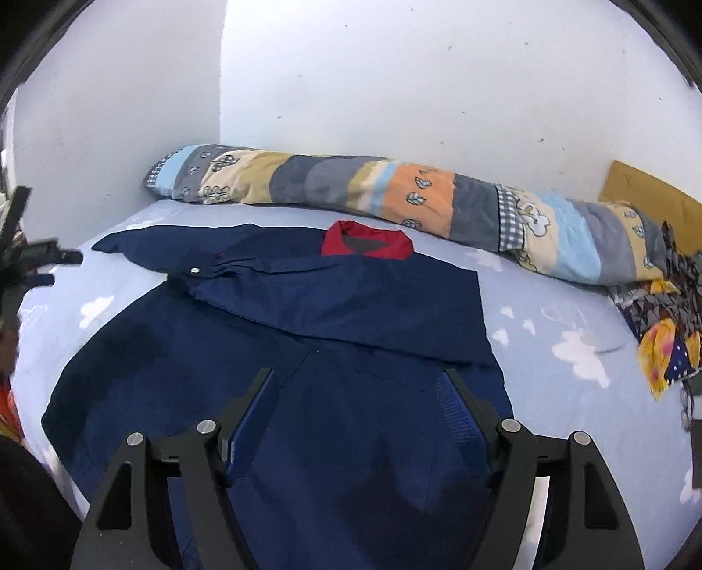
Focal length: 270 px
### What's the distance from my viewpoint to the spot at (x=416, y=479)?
189 millimetres.

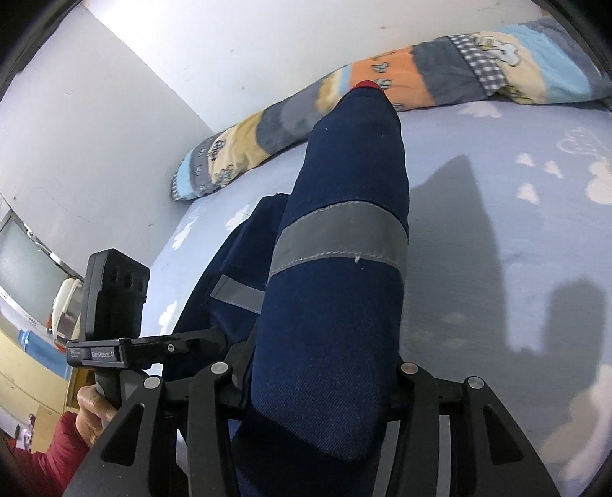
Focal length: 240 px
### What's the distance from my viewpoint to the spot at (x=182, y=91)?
928 millimetres.

